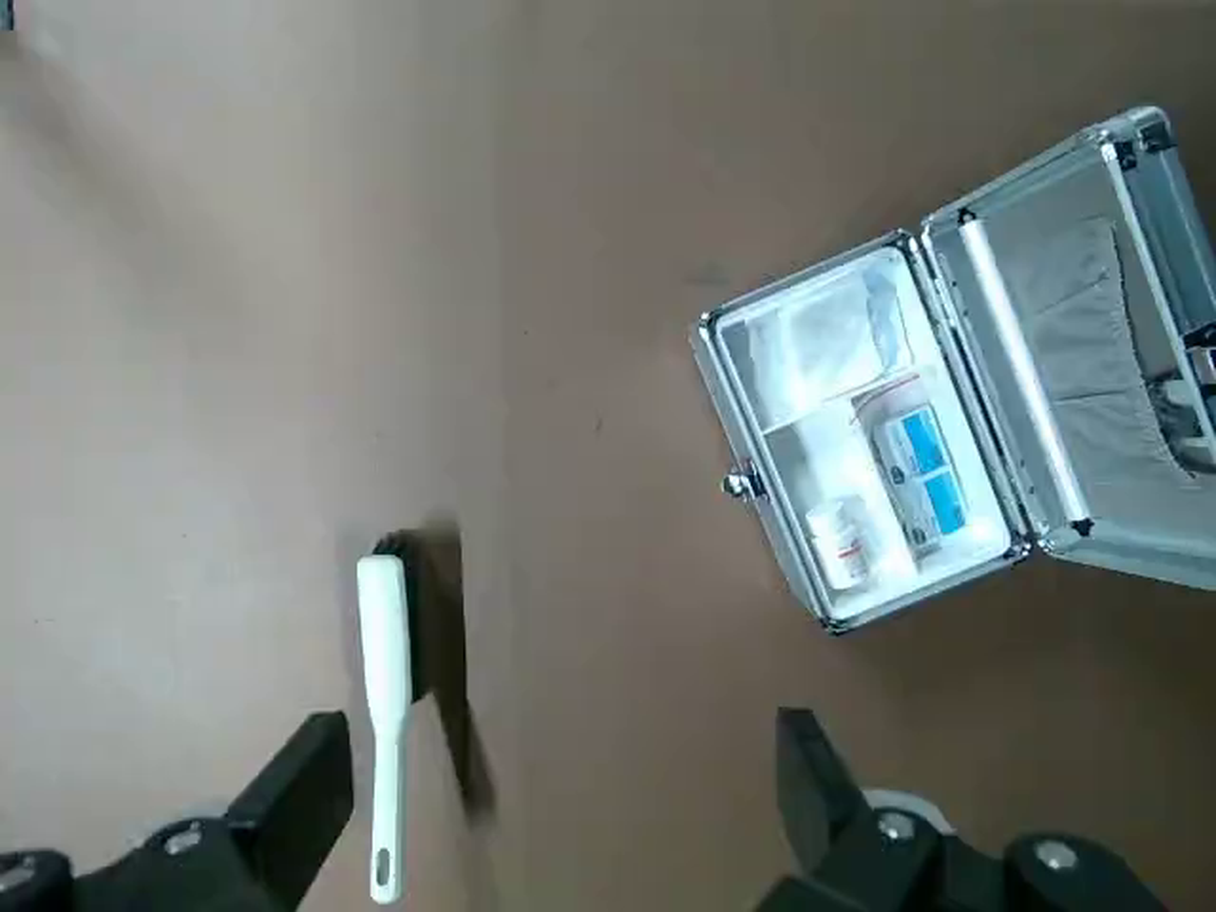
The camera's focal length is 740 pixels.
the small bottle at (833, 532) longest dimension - 0.061m
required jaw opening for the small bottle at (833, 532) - 0.034m
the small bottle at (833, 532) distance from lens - 0.528m
